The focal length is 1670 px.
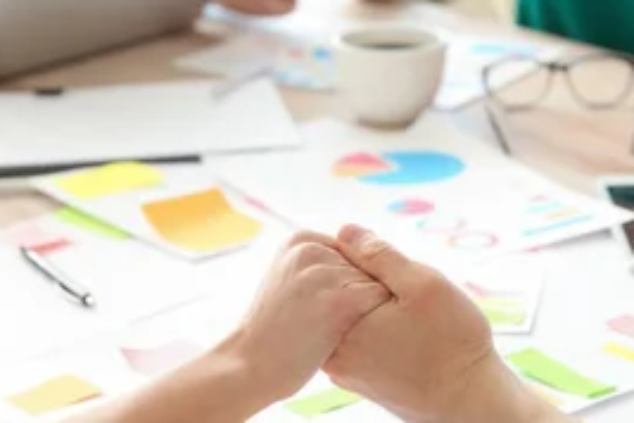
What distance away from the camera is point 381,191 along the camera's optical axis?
53.9 inches

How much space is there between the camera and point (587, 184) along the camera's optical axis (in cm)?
138

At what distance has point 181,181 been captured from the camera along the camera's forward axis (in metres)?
1.39

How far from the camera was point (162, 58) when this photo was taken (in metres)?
1.72

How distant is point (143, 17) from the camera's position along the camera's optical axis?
1740mm

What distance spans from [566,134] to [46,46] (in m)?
0.52

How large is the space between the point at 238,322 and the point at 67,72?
681mm

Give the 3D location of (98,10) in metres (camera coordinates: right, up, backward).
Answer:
(-0.22, 0.20, -1.68)

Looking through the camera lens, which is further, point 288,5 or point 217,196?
point 288,5

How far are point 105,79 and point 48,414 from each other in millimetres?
678

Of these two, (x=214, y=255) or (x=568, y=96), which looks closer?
(x=214, y=255)

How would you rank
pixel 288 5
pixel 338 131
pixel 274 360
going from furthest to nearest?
pixel 288 5 > pixel 338 131 > pixel 274 360

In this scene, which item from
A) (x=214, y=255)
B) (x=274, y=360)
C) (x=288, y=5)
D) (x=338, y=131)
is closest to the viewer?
(x=274, y=360)

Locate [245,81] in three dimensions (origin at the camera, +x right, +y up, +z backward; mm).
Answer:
(-70, 127, -1631)

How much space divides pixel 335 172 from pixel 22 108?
332 mm

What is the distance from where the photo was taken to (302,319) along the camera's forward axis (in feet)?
3.31

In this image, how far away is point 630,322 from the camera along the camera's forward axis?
1130 mm

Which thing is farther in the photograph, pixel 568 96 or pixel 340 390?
pixel 568 96

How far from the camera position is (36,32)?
1.62m

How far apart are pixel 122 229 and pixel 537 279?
1.07 ft

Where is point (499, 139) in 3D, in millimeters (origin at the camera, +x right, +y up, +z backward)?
(164, 65, -1494)

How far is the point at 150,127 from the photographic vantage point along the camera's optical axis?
151 cm

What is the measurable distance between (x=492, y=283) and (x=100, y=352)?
0.94 feet
